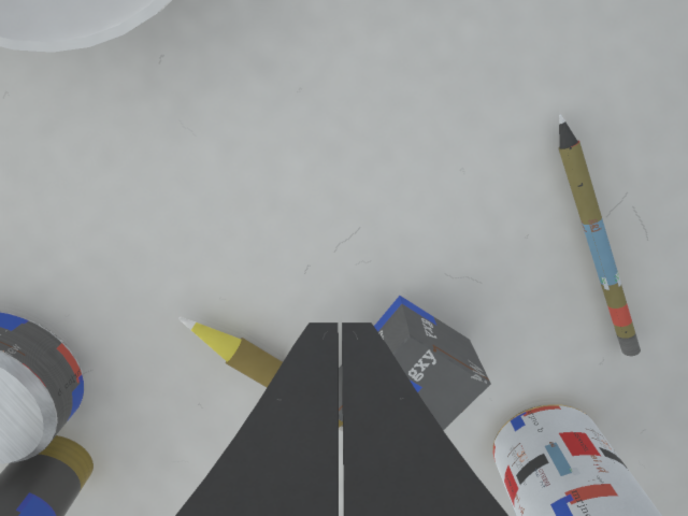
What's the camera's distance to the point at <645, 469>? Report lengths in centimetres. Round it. 28
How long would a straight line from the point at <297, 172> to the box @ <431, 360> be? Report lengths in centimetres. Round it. 11
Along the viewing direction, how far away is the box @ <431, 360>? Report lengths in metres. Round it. 0.20
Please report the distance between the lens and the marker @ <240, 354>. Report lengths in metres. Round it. 0.23
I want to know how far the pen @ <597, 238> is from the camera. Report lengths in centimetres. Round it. 21
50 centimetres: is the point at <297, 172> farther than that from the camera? no
